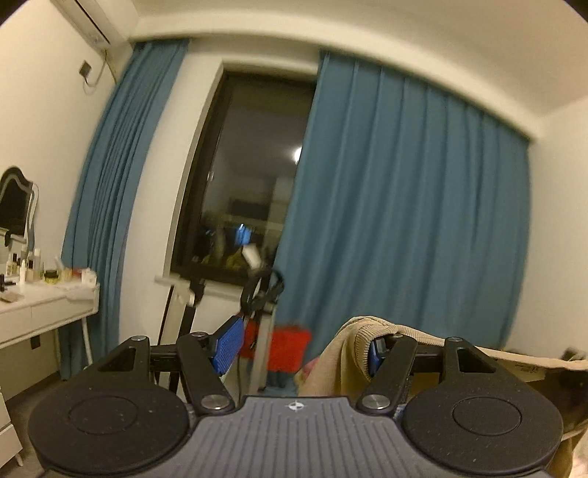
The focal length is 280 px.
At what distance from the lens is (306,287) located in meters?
1.399

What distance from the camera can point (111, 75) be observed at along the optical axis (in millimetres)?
1281

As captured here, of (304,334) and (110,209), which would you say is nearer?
(304,334)

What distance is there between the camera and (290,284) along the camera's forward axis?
140.4cm

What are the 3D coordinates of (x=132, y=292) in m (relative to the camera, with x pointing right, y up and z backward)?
(-1.027, -0.233, -1.483)

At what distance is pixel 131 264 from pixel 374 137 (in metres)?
1.629

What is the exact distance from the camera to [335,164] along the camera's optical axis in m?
1.394

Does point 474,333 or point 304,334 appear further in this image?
point 474,333

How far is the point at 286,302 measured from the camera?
1.405 m

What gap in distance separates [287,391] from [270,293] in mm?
563

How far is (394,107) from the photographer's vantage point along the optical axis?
4.620 feet

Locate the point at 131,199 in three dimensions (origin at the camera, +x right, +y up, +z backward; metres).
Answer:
(-1.005, 0.338, -1.423)

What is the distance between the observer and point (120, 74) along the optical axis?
4.452 ft

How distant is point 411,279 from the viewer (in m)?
1.452

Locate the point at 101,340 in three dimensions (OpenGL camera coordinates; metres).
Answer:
(-1.241, -0.539, -1.351)

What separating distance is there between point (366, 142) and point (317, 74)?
604 millimetres

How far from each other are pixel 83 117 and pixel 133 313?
134.3 centimetres

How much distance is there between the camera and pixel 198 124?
4.950 ft

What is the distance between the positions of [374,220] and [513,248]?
1122mm

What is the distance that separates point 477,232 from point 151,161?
2.104 meters
